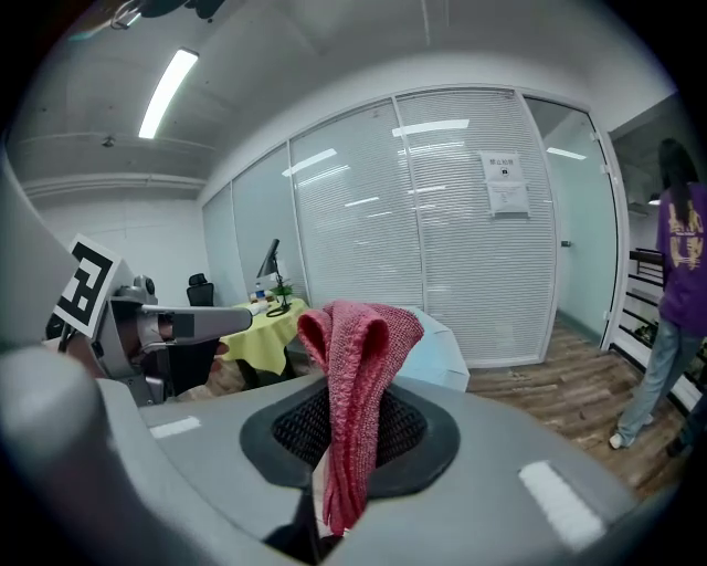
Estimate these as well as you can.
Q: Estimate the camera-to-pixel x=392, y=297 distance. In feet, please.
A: 5.0
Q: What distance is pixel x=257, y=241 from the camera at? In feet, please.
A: 6.5
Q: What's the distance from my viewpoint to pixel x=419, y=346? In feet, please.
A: 3.2
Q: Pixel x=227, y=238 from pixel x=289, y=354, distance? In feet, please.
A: 6.8
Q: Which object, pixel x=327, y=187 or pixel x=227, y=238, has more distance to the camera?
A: pixel x=227, y=238
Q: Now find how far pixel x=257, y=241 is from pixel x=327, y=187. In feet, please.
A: 3.9
